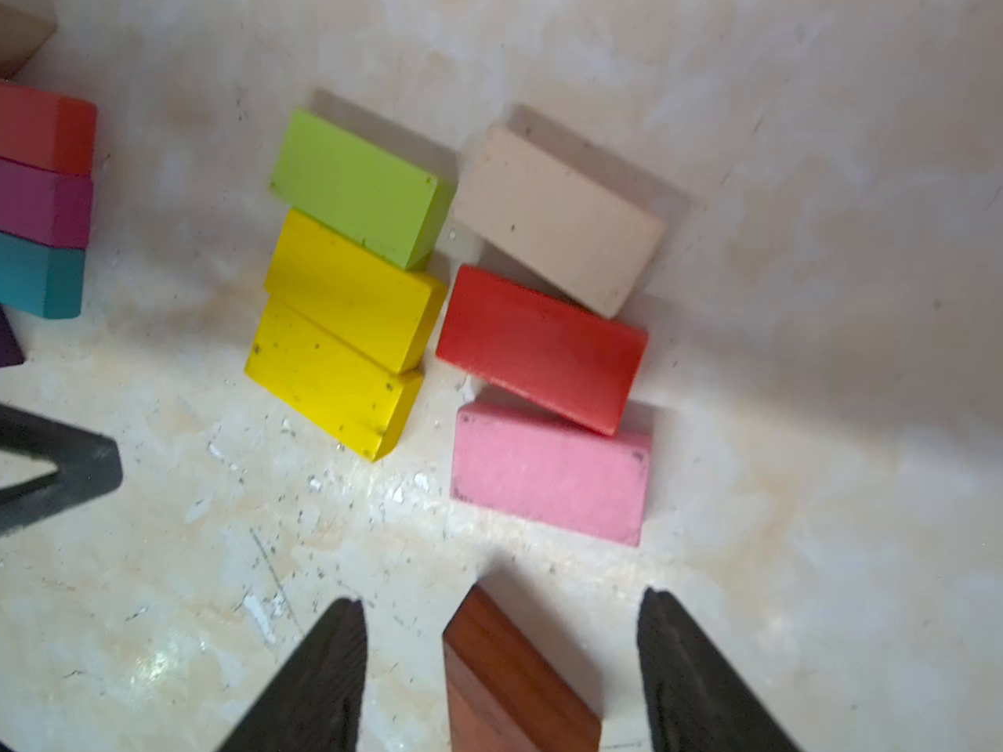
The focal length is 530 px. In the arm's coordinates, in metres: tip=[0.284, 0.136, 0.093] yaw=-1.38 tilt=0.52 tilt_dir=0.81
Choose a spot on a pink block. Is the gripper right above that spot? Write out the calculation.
Pink block: at (530, 468)
Spot straight below the gripper: (574, 493)
Gap right in the image ≈ -0.014 m
Gap up in the image ≈ 0.007 m
Image right, in the arm's axes = (cos(yaw), sin(yaw)) = (cos(-1.38), sin(-1.38)) = (0.190, -0.982)
Image up, in the arm's axes = (-sin(yaw), cos(yaw)) = (0.982, 0.190)
Move = gap right * image right + gap up * image up = -0.014 * (0.190, -0.982) + 0.007 * (0.982, 0.190) = (0.004, 0.015) m
Goal = tip + move = (0.284, 0.136) + (0.004, 0.015) = (0.288, 0.151) m
Length of the move = sqrt(0.004^2 + 0.015^2) = 0.016 m
Lined up (within 0.02 m)? 0.016 < 0.02, so yes
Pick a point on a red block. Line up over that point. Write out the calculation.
Red block: at (546, 350)
Spot straight below the gripper: (574, 493)
Gap right in the image ≈ -0.009 m
Gap up in the image ≈ 0.042 m
Image right, in the arm's axes = (cos(yaw), sin(yaw)) = (cos(-1.38), sin(-1.38)) = (0.190, -0.982)
Image up, in the arm's axes = (-sin(yaw), cos(yaw)) = (0.982, 0.190)
Move = gap right * image right + gap up * image up = -0.009 * (0.190, -0.982) + 0.042 * (0.982, 0.190) = (0.040, 0.017) m
Goal = tip + move = (0.284, 0.136) + (0.040, 0.017) = (0.324, 0.153) m
Length of the move = sqrt(0.040^2 + 0.017^2) = 0.043 m
Lined up already (within 0.02 m)? 0.043 >= 0.02, so no
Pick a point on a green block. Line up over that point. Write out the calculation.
Green block: at (342, 180)
Spot straight below the gripper: (574, 493)
Gap right in the image ≈ -0.079 m
Gap up in the image ≈ 0.092 m
Image right, in the arm's axes = (cos(yaw), sin(yaw)) = (cos(-1.38), sin(-1.38)) = (0.190, -0.982)
Image up, in the arm's axes = (-sin(yaw), cos(yaw)) = (0.982, 0.190)
Move = gap right * image right + gap up * image up = -0.079 * (0.190, -0.982) + 0.092 * (0.982, 0.190) = (0.075, 0.095) m
Goal = tip + move = (0.284, 0.136) + (0.075, 0.095) = (0.359, 0.231) m
Length of the move = sqrt(0.075^2 + 0.095^2) = 0.121 m
Lined up already (within 0.02 m)? 0.121 >= 0.02, so no
